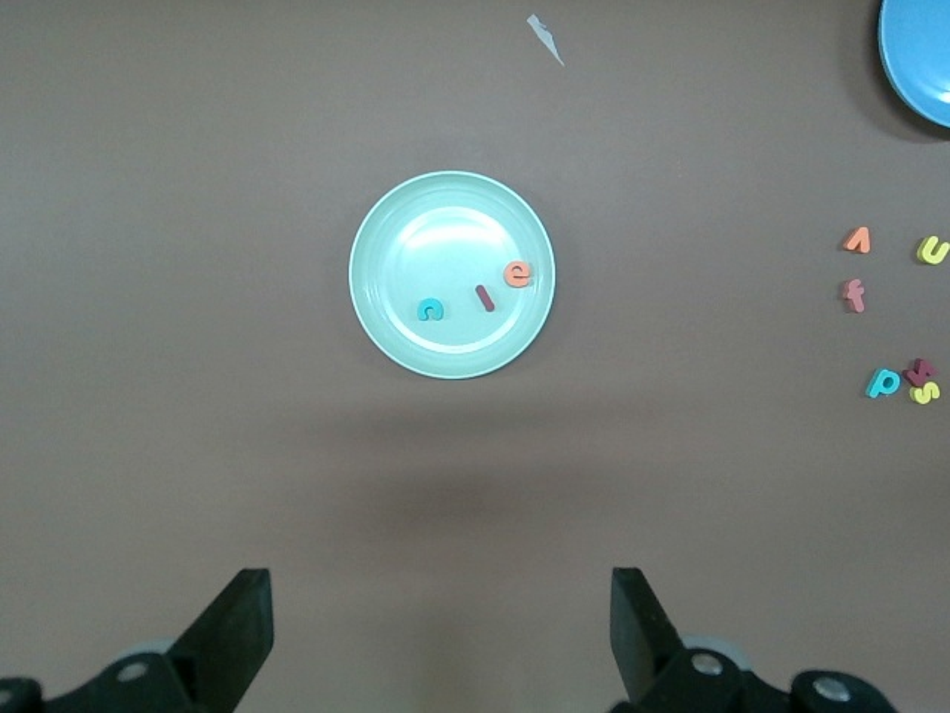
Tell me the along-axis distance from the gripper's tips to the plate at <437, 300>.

41.8 cm

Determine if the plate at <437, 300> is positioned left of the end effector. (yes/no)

yes

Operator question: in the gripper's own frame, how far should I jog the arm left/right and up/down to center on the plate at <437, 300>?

left by 3.3 cm, up by 8.8 cm

